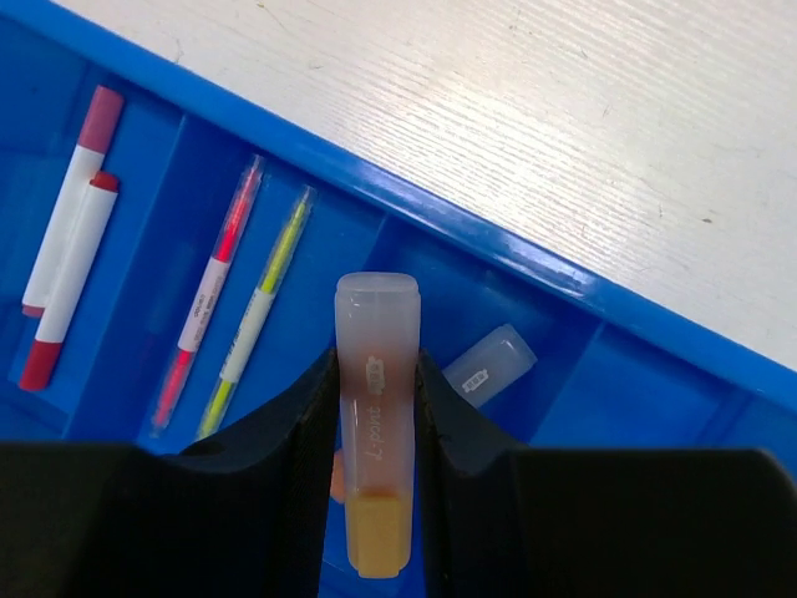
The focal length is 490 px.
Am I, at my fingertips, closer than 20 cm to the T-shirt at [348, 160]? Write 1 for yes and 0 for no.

no T-shirt in this image

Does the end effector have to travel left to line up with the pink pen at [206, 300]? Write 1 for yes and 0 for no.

1

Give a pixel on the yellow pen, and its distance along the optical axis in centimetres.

[259, 305], 23.5 cm

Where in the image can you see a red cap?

[41, 364]

